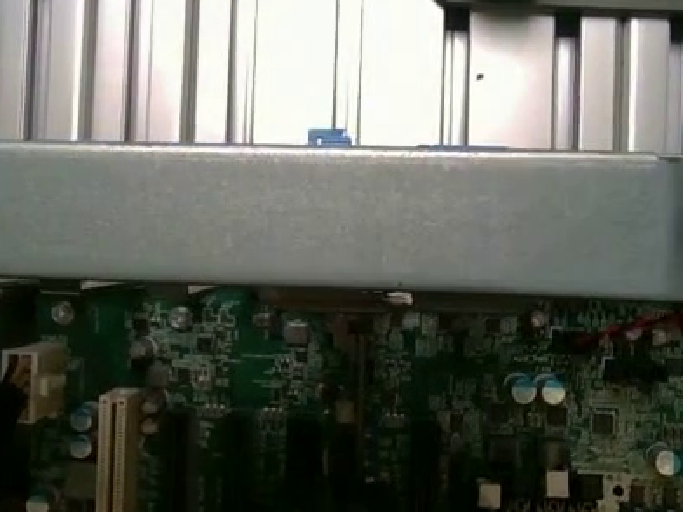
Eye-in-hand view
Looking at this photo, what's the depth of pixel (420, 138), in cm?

24.6

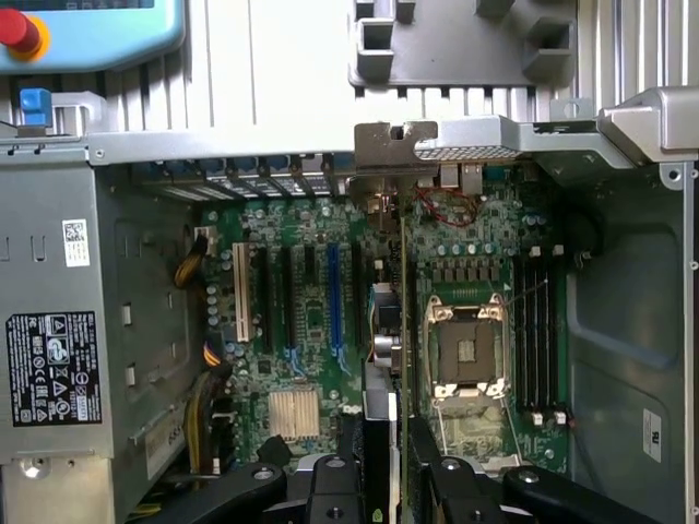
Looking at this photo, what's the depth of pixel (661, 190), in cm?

25.2

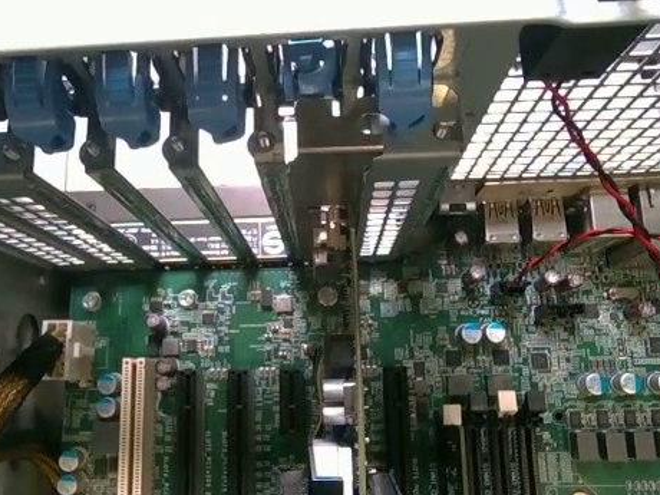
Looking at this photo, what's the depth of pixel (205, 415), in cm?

22.1

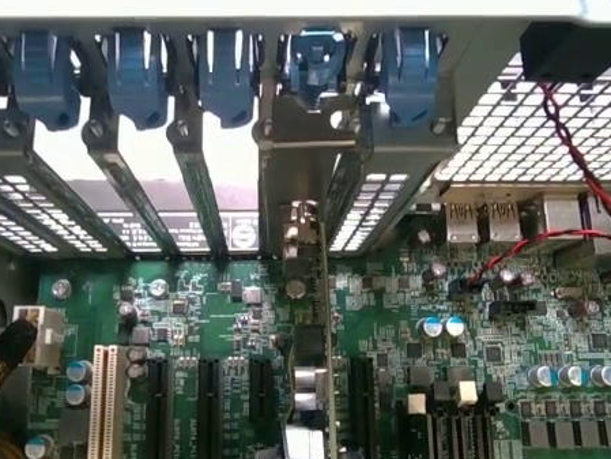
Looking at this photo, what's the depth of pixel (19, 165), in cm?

12.8

